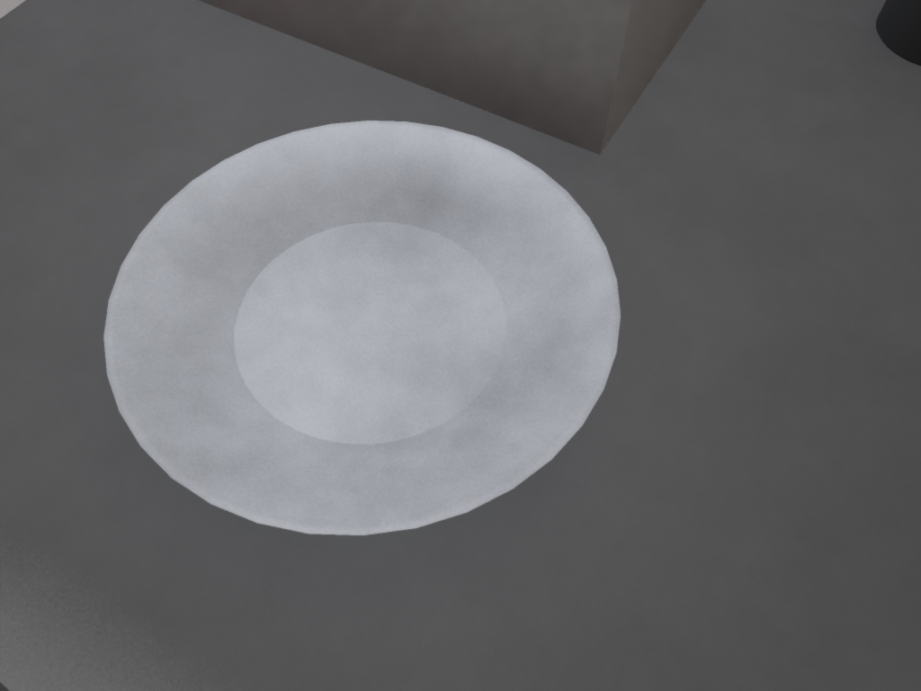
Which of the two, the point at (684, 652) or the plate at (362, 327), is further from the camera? plate at (362, 327)
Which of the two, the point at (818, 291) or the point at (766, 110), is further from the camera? point at (766, 110)
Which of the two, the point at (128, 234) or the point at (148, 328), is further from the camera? point at (128, 234)
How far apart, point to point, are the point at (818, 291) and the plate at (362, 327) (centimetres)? 17.7
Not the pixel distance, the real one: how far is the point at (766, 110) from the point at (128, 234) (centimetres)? 28.9
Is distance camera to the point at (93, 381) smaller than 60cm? yes
